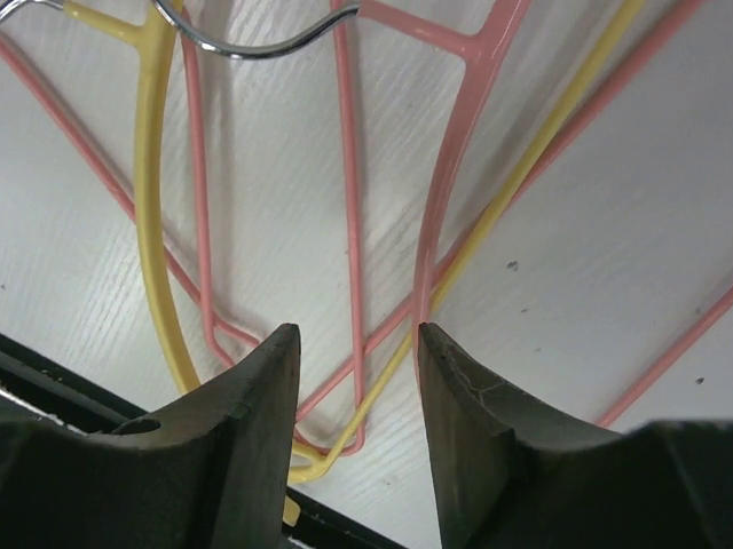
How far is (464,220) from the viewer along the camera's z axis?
0.175 metres

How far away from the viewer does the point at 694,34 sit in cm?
13.4

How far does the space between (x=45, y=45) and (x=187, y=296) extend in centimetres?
10.3

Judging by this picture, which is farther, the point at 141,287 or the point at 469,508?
the point at 141,287

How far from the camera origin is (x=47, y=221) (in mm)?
202

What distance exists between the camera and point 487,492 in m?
0.065

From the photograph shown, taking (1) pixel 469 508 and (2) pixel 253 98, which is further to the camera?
(2) pixel 253 98

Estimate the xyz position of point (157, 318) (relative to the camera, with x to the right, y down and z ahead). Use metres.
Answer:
(-0.080, 0.017, 0.189)

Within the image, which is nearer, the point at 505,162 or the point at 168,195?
the point at 505,162

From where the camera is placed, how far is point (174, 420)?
77mm

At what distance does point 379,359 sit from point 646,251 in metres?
0.111

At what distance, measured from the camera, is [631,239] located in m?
0.169

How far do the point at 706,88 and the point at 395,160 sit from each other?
3.62 inches

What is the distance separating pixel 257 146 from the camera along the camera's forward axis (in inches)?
6.73

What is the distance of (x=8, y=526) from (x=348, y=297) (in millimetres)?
170

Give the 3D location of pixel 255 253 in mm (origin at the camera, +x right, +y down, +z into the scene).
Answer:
(-44, -8, 195)

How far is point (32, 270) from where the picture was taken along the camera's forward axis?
8.59 inches
